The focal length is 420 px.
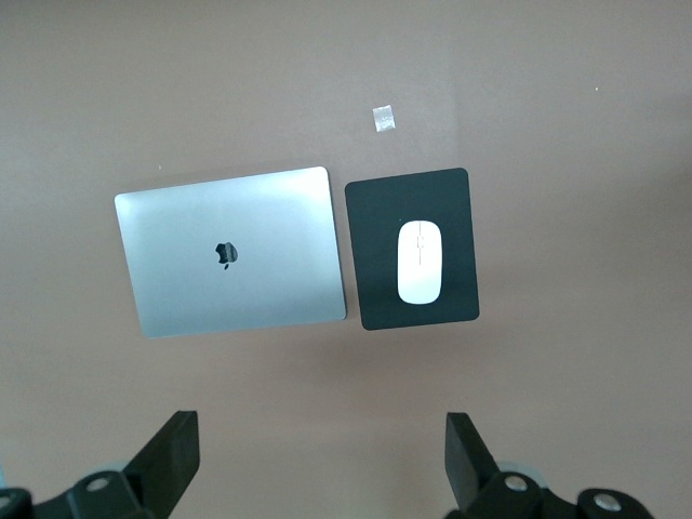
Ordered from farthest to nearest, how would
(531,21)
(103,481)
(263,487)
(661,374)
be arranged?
(263,487), (661,374), (531,21), (103,481)

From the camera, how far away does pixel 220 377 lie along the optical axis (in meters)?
0.626

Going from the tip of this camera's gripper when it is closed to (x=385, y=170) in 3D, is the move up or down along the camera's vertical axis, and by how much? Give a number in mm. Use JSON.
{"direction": "up", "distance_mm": 186}

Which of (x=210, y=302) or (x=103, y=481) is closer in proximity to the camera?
(x=103, y=481)

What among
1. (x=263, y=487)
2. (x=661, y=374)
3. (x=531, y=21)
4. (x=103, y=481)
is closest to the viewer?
(x=103, y=481)

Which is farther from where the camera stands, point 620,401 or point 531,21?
point 620,401

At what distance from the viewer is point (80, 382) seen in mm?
647

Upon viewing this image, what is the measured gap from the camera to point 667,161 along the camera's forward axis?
0.525m

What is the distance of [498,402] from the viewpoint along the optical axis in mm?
599

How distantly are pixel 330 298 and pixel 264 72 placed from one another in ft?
1.023

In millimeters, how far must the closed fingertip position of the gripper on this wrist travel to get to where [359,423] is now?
490

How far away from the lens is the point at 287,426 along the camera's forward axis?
2.072 ft

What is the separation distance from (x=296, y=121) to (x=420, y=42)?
0.184m

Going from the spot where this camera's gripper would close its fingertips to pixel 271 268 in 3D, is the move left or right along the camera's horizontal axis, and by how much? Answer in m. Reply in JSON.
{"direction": "left", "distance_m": 0.097}

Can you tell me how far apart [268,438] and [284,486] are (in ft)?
0.277

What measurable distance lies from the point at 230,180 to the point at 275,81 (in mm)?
141

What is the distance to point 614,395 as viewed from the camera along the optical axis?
0.583 m

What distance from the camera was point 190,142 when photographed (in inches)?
22.36

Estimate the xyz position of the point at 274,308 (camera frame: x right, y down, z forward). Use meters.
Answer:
(-0.106, 0.063, 0.592)

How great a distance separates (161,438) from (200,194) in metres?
0.489

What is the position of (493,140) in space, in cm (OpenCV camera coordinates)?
(18.5, -16.0, 53.7)

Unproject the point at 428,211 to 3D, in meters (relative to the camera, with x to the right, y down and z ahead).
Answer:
(0.106, -0.070, 0.558)

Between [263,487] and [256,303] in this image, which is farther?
[263,487]

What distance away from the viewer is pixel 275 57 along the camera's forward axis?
0.539 meters

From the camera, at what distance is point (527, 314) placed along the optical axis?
0.573 m

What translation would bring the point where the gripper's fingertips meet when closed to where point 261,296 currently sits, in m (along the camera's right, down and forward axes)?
(-0.114, -0.016, 0.425)

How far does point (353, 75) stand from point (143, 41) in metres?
0.282
